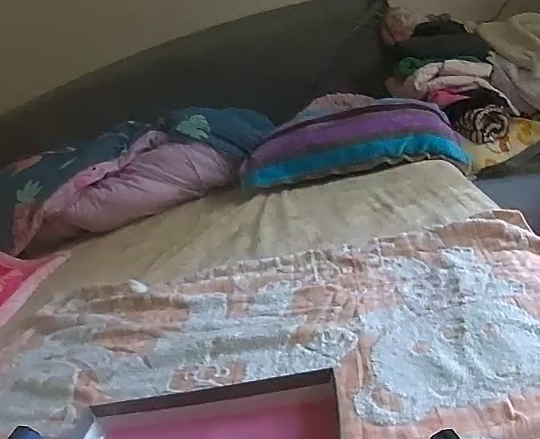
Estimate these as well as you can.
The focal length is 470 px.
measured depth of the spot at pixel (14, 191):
4.7 ft
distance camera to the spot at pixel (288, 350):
1.9 ft
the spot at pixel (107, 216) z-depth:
4.7 ft
